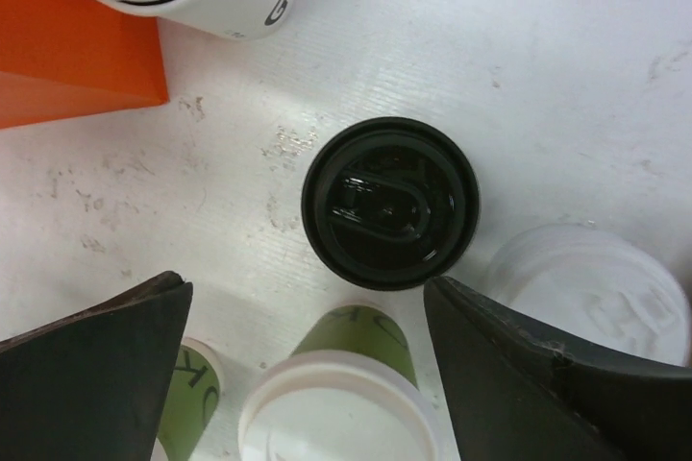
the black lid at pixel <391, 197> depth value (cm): 19.8
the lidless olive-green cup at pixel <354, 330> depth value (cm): 21.8
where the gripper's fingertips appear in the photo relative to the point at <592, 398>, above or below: above
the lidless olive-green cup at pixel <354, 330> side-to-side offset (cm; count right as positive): +2.4
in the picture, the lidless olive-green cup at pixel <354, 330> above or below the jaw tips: below
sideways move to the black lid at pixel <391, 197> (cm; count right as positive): +4.0
